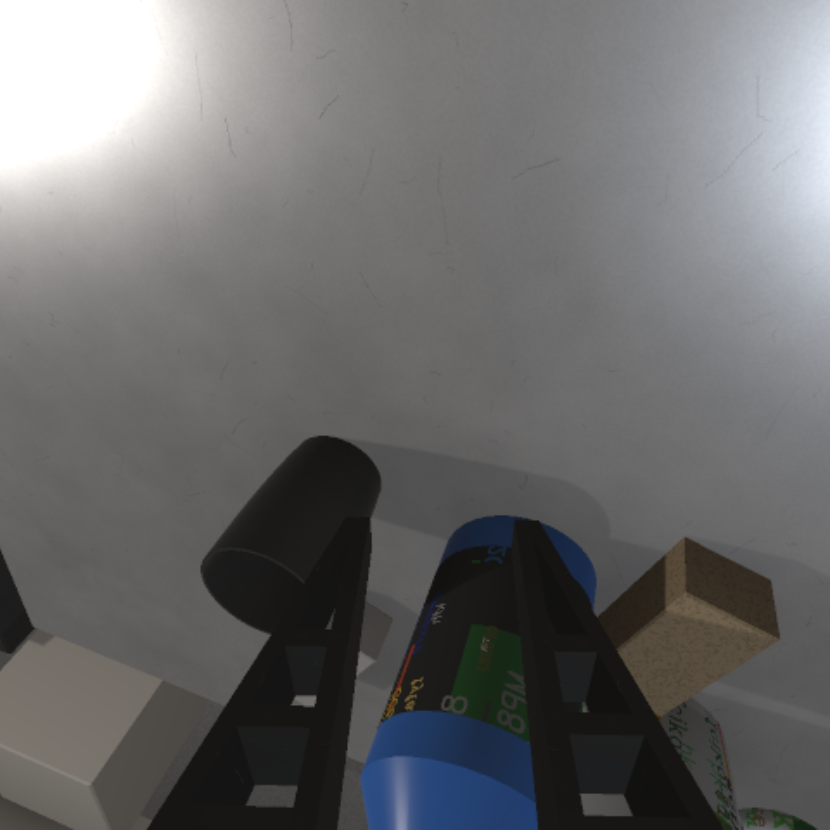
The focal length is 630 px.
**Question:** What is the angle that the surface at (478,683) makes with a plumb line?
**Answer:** 0°

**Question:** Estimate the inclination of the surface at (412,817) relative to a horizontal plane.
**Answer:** 57°

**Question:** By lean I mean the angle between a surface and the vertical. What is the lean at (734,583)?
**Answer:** 0°

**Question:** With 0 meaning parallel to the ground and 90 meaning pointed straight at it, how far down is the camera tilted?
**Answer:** 49°

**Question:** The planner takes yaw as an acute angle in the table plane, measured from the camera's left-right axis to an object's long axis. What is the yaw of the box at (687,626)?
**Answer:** 70°

